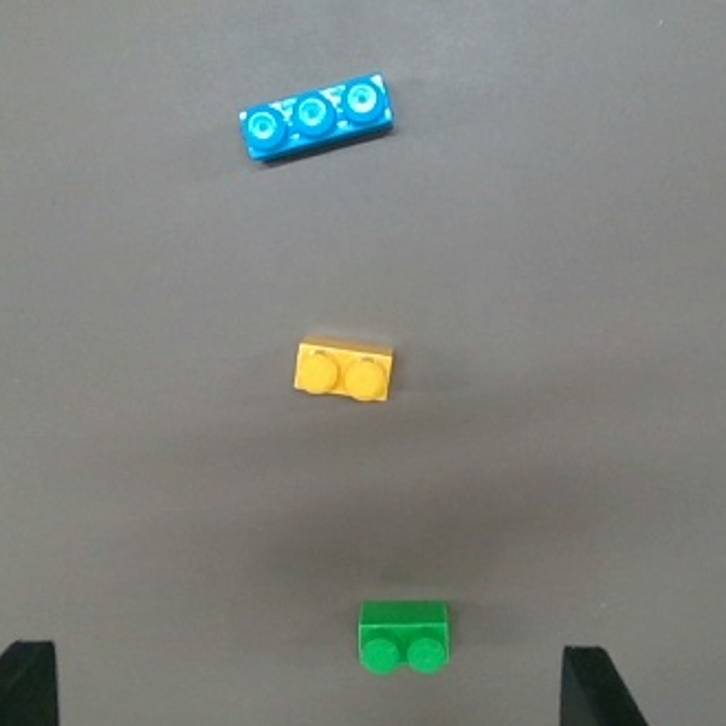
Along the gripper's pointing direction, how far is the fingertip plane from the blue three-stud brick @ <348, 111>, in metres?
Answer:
About 0.384 m.
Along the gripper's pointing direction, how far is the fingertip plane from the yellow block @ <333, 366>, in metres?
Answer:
About 0.400 m.
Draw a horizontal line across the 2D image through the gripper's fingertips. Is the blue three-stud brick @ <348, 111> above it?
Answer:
Yes.
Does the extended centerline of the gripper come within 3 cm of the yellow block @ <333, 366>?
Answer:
Yes.
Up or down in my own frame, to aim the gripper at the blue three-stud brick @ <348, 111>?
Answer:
Up.
